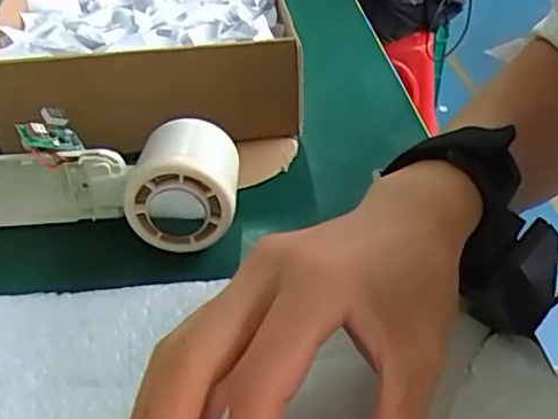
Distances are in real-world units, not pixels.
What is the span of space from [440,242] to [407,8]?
1153 millimetres

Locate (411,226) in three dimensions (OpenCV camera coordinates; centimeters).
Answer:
(5.0, 0.6, 24.3)

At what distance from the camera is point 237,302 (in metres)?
0.21

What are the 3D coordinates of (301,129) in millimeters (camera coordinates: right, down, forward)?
(16, -56, 442)

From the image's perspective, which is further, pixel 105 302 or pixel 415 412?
pixel 105 302

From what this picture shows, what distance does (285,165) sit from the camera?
0.42 metres

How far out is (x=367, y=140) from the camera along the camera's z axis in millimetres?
451

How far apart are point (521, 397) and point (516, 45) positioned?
2472mm

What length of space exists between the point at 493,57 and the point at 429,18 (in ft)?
3.79

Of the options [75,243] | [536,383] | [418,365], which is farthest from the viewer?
[75,243]

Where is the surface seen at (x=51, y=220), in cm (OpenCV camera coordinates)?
(-12.9, 0.6, 37.4)

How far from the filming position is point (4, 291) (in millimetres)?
314

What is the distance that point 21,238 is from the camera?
366 mm

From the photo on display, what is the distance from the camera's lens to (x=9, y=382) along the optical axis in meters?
0.27

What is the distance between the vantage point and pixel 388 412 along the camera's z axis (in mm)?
212

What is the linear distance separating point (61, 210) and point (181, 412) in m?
0.20

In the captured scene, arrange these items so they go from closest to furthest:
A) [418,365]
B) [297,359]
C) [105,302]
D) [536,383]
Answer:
[297,359], [418,365], [536,383], [105,302]

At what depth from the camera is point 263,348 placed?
197 mm

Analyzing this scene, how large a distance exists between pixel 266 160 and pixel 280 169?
0.043 ft

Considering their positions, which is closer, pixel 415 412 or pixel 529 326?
pixel 415 412

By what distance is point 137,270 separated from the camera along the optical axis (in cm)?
33.6

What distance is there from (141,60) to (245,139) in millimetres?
87

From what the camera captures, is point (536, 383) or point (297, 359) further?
point (536, 383)
